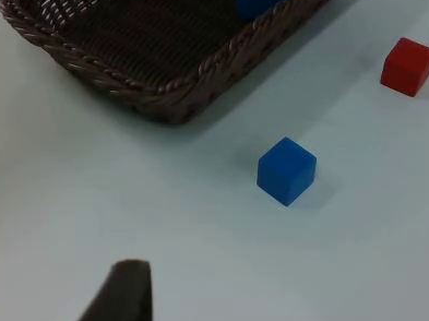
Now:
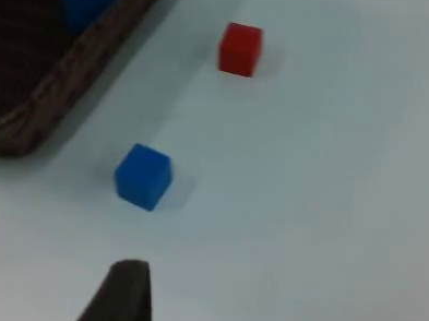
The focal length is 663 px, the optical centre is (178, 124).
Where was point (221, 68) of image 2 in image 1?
[384, 82]
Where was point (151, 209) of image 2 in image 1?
[287, 204]
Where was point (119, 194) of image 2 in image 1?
[258, 184]
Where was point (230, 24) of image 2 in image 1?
[403, 39]
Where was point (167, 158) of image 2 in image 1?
[313, 159]
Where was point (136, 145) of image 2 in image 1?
[285, 139]
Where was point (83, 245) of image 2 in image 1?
[215, 222]
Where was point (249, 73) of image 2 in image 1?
[413, 93]
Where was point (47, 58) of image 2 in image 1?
[212, 39]
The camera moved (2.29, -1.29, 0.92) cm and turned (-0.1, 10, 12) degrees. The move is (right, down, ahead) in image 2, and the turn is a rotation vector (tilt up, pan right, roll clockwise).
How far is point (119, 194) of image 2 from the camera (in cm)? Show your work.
Match in image 1: (258, 184)
Lens distortion: small
Corrected for the turn = (258, 184) rotated by (0.1, -10, -12) degrees = (153, 177)
Parallax in x = 153 − 119 = 34 px
Pixels from centre = 153 − 178 = -25 px
Depth = (focal length × move right − pixels from centre × move ahead) / parallax = (663 × 2.29 − (-25) × 0.92) / 34 = (1518.27 − (-23)) / 34 = 1541.27 / 34 = 45.3 cm
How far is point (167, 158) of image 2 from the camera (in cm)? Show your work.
Match in image 1: (313, 159)
Lens distortion: small
Corrected for the turn = (313, 159) rotated by (0.1, -10, -12) degrees = (200, 141)
Parallax in x = 200 − 167 = 33 px
Pixels from centre = 200 − 178 = 22 px
Depth = (focal length × move right − pixels from centre × move ahead) / parallax = (663 × 2.29 − 22 × 0.92) / 33 = (1518.27 − 20.24) / 33 = 1498.03 / 33 = 45.4 cm
